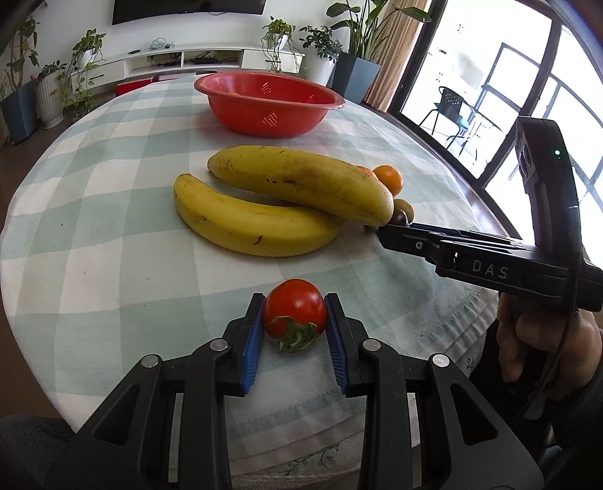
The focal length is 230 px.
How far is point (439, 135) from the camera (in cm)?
212.6
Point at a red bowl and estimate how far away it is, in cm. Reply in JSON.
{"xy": [252, 103], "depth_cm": 19.3}
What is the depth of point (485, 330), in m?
0.14
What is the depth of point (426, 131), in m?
2.21
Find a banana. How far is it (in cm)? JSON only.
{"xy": [327, 184], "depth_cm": 13.7}
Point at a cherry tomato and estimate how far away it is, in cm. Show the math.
Pixel: (294, 313)
Endpoints: (272, 337), (318, 289)
Span in the image = √((318 - 272)² + (337 - 289)²) = 66 px
True span ≈ 3.0 cm
Depth = focal length · true span / span in the image = 230 · 3.0 / 66 = 10.5 cm
